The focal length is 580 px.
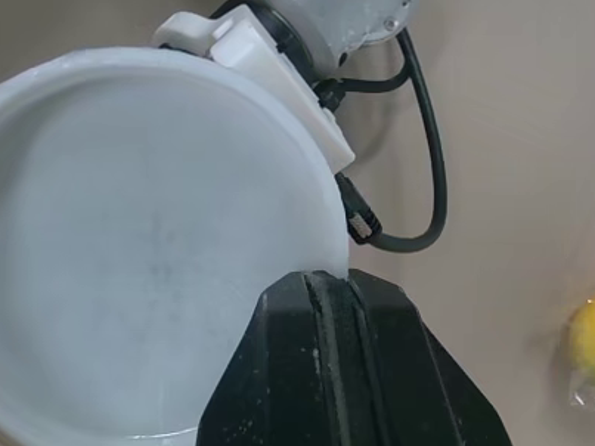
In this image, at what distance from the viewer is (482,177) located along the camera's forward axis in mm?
308

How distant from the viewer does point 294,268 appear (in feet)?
0.342

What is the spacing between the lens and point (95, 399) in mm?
101

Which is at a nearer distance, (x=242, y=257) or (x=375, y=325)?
(x=375, y=325)

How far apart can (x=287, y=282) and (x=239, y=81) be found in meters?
0.036

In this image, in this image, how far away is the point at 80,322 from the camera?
4.02 inches

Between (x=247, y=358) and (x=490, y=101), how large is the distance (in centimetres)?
27.8

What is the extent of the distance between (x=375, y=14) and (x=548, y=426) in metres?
0.245

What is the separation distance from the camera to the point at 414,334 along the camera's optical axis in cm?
7.2

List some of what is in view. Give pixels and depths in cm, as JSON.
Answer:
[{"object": "lid", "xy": [112, 265], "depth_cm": 10.4}]

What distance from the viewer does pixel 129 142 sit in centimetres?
9.8

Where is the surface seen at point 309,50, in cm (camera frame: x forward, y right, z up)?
(20.8, 0.4, 6.1)

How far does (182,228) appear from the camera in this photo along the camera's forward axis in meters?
0.105

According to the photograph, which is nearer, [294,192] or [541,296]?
[294,192]

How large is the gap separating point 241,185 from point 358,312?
38 mm

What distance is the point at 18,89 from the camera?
0.084 meters

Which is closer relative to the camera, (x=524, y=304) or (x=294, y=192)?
(x=294, y=192)

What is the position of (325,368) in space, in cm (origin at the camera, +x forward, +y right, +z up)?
(6.7, 0.3, -1.7)
